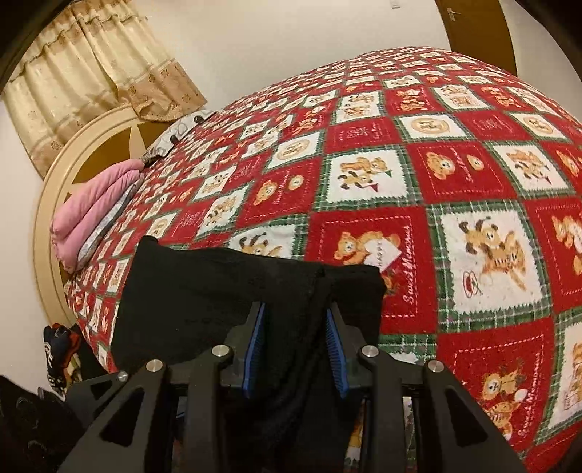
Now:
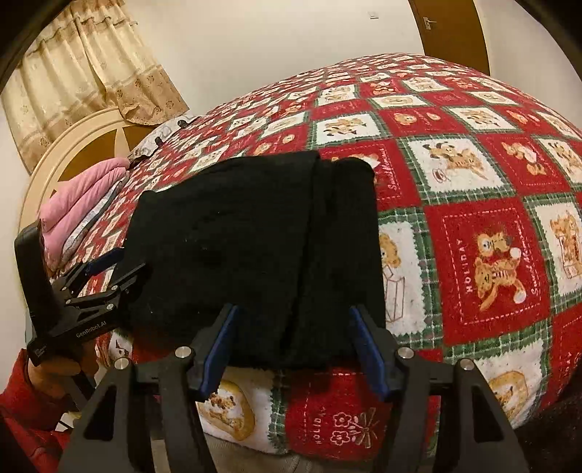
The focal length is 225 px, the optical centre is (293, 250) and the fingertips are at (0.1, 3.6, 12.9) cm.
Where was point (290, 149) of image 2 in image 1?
[295, 205]
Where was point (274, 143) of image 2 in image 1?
[280, 187]
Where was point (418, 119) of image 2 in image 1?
[457, 168]
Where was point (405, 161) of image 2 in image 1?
[433, 254]
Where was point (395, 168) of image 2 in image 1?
[418, 266]
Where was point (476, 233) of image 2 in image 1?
[488, 372]
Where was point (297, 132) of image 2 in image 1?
[307, 172]
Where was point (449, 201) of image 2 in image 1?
[470, 328]
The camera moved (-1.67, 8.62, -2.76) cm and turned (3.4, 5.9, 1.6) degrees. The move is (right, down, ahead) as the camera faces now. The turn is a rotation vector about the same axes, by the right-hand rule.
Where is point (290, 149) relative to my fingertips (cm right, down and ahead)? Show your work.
Match in image 1: (295, 205)
Lens distortion: too large to triangulate
Depth: about 24.2 cm
Right of the camera: about -0.4 cm
Down from the camera: about -11.8 cm
From the fingertips = (right, down, depth) - fingertips = (-0.4, -11.8, 24.2) - (0.1, 3.6, 12.9) = (-0.5, -15.4, 11.3) cm
Between the fingers? no
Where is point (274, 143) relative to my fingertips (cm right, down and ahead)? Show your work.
Match in image 1: (280, 187)
Lens distortion: too large to triangulate
Depth: about 27.7 cm
Right of the camera: about -2.5 cm
Down from the camera: about -14.4 cm
From the fingertips = (right, down, depth) - fingertips = (-2.5, -14.4, 27.7) - (0.1, 3.6, 12.9) = (-2.6, -18.0, 14.8) cm
Between the fingers? no
